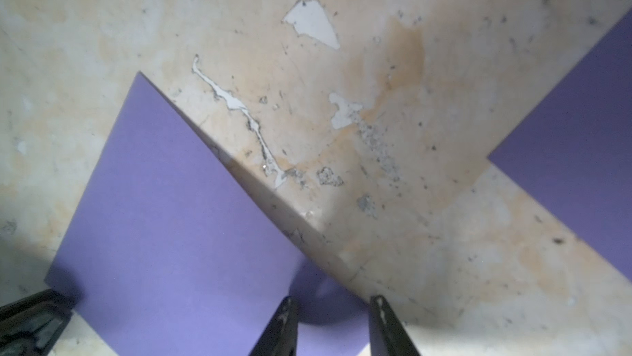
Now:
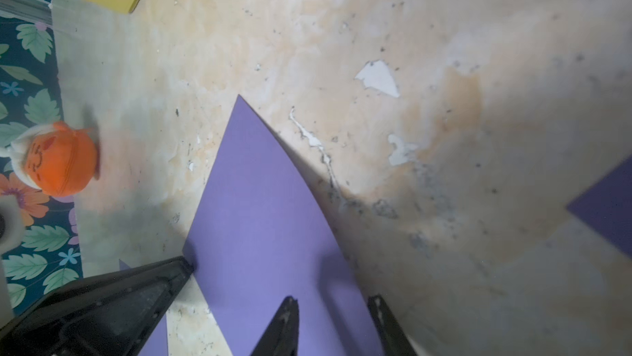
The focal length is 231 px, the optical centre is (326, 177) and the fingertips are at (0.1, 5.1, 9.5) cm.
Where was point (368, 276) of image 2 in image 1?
[315, 248]
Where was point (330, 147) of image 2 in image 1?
[257, 109]
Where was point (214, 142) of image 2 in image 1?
[62, 108]
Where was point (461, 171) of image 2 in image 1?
[405, 131]
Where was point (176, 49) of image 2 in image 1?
out of view
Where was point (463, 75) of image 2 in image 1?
[406, 27]
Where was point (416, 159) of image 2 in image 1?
[361, 120]
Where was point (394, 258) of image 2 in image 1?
[341, 225]
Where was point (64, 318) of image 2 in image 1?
out of view
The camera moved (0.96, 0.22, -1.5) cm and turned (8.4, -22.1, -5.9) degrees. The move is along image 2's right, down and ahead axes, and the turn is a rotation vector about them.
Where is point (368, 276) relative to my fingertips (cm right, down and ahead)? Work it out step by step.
In image 1: (315, 248)
Lens distortion: small
Corrected for the turn = (315, 248) rotated by (-8.4, 22.1, 5.9) degrees = (399, 296)
Shift in x = 399 − 368 = 31 px
Pixels from centre = 399 − 326 = 73 px
Depth = (focal length × move right − pixels from centre × move ahead) / shift = (231 × 0.96 − 73 × (-1.5)) / 31 = (221.76 − (-109.5)) / 31 = 331.26 / 31 = 10.7 cm
Right of the camera ≈ 2.0 cm
Down from the camera ≈ 4.3 cm
From the fingertips = (right, down, depth) − fingertips = (2.0, 4.3, 10.7) − (0.1, 5.1, 9.5) = (1.9, -0.8, 1.2) cm
Between the fingers? maybe
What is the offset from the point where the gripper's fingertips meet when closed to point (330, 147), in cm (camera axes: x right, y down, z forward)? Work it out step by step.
In image 1: (257, 109)
Lens distortion: small
Corrected for the turn = (257, 109) rotated by (-8.4, 22.1, 5.9) degrees = (354, 145)
Shift in x = 354 − 330 = 24 px
Pixels from centre = 354 − 326 = 28 px
Depth = (focal length × move right − pixels from centre × move ahead) / shift = (231 × 0.96 − 28 × (-1.5)) / 24 = (221.76 − (-42)) / 24 = 263.76 / 24 = 11.0 cm
Right of the camera = (x − centre x) × depth / focal length = (330 − 326) × 11.0 / 231 = 0.2 cm
Down from the camera = (y − centre y) × depth / focal length = (147 − 177) × 11.0 / 231 = -1.4 cm
From the fingertips = (right, down, depth) − fingertips = (0.2, -1.4, 11.0) − (0.1, 5.1, 9.5) = (0.1, -6.5, 1.5) cm
Between the fingers? no
